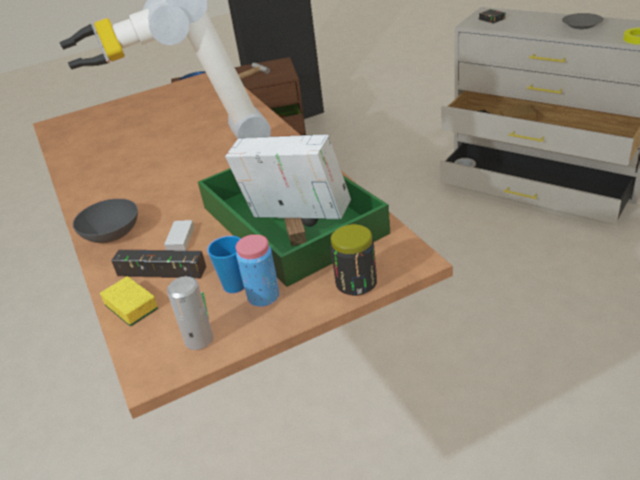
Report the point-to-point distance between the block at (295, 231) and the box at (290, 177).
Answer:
Approximately 0.4 feet
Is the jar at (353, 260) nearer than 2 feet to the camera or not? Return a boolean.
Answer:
False
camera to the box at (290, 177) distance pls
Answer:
Approximately 4.2 feet
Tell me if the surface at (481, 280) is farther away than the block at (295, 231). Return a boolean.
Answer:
True
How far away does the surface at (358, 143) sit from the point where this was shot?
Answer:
Approximately 11.4 feet
